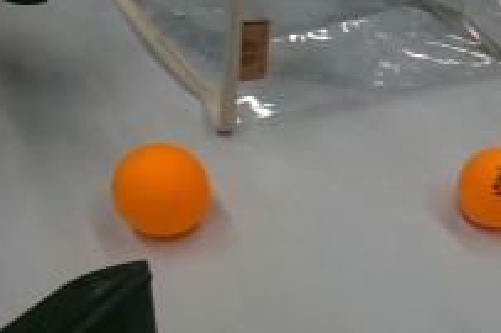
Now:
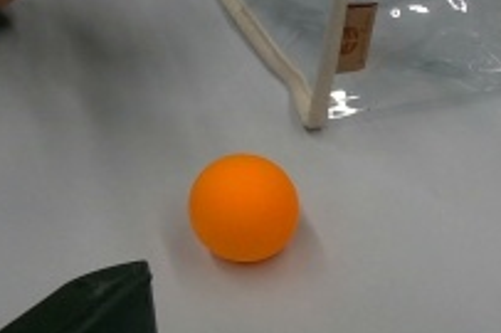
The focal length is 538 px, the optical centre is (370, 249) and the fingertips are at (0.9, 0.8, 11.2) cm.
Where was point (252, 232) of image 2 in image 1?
[169, 210]
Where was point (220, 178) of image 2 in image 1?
[138, 164]
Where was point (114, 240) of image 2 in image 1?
[45, 228]
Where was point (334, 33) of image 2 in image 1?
[233, 45]
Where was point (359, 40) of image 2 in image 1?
[257, 52]
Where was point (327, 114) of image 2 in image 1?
[234, 118]
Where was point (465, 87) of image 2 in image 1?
[359, 94]
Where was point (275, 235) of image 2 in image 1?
[190, 212]
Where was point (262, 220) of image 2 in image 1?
[178, 199]
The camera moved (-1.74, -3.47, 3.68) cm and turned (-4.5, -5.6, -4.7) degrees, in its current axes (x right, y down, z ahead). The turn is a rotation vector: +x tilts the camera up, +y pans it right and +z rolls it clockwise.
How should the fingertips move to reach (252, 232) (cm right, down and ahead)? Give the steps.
In image 1: (169, 210)
Lens distortion: small
Without the rotation = (169, 210) rotated by (4.5, 5.6, 4.7) degrees = (231, 155)
Disparity in y = 155 − 232 = -77 px
Pixels from centre = 155 − 249 = -94 px
Depth = (focal length × move down − pixels from centre × move ahead) ÷ disparity = (538 × (-3.47) − (-94) × 3.68) ÷ (-77) = (-1866.86 − (-345.92)) ÷ (-77) = -1520.94 ÷ (-77) = 19.8 cm
Right of the camera = (x − centre x) × depth ÷ focal length = (252 − 370) × 19.8 ÷ 538 = -4.3 cm
Down from the camera = (y − centre y) × depth ÷ focal length = (232 − 249) × 19.8 ÷ 538 = -0.6 cm
Offset = (right, down, depth) − fingertips = (-4.3, -0.6, 19.8) − (0.9, 0.8, 11.2) = (-5.2, -1.4, 8.6) cm
Between the fingers? no
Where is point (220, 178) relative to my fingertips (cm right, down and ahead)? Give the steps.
In image 1: (138, 164)
Lens distortion: small
Without the rotation = (138, 164) rotated by (4.5, 5.6, 4.7) degrees = (204, 108)
Disparity in y = 108 − 178 = -70 px
Pixels from centre = 108 − 249 = -141 px
Depth = (focal length × move down − pixels from centre × move ahead) ÷ disparity = (538 × (-3.47) − (-141) × 3.68) ÷ (-70) = (-1866.86 − (-518.88)) ÷ (-70) = -1347.98 ÷ (-70) = 19.3 cm
Right of the camera = (x − centre x) × depth ÷ focal length = (220 − 370) × 19.3 ÷ 538 = -5.4 cm
Down from the camera = (y − centre y) × depth ÷ focal length = (178 − 249) × 19.3 ÷ 538 = -2.5 cm
Offset = (right, down, depth) − fingertips = (-5.4, -2.5, 19.3) − (0.9, 0.8, 11.2) = (-6.3, -3.3, 8.1) cm
Between the fingers? no
